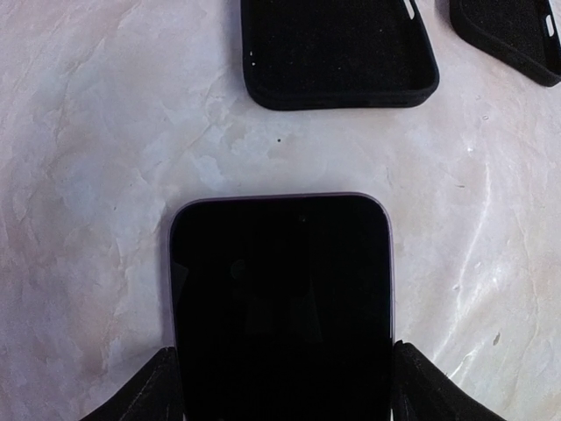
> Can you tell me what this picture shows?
A dark phone with its screen off lies between two black gripper fingers on a pale marbled surface, with two black phone cases partly in view beyond it.
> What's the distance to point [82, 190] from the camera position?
10.4 cm
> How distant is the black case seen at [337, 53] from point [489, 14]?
10.2 cm
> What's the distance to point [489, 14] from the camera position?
11.8 cm
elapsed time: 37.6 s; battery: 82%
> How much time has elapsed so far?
37.6 seconds
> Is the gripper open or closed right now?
The gripper is open, with its fingers apart on either side of the phone.
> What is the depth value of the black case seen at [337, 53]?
11.0 cm
